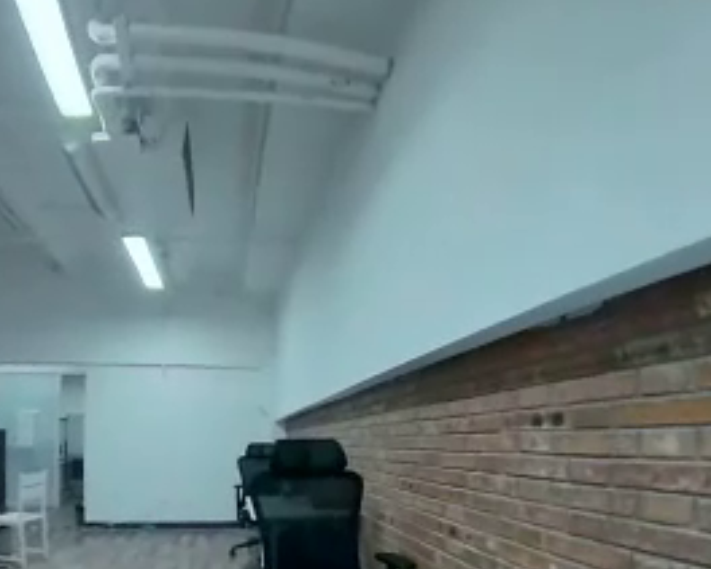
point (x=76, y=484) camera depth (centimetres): 361
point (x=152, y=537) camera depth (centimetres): 330
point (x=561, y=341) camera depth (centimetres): 89
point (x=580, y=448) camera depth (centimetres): 76
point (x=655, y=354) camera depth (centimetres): 66
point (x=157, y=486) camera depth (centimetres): 376
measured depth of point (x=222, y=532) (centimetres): 368
